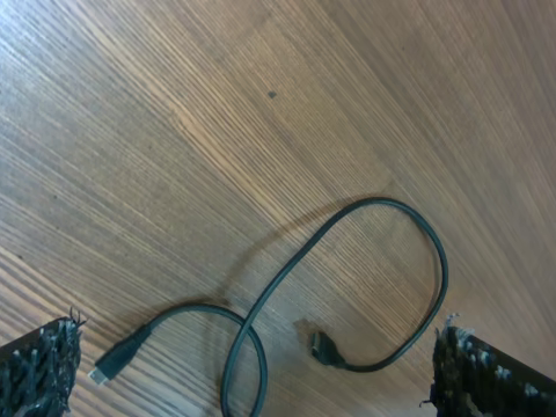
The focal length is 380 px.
From the lens, the spot at x=162, y=392 is about 27.2 centimeters away.
In this image, the depth of the spot at x=257, y=260 is roughly 28.5 centimeters.
Between the spot at x=381, y=246 and the spot at x=67, y=197, the object deeper in the scene is the spot at x=381, y=246.
Taking depth into account, the spot at x=153, y=29 and the spot at x=257, y=260 are 17.1 centimeters apart.
The spot at x=519, y=204 sits 40.7 centimeters from the camera.
The distance between the lens and the spot at x=250, y=224 is 27.7 centimeters.
The spot at x=153, y=29 sits 22.5 centimeters from the camera.
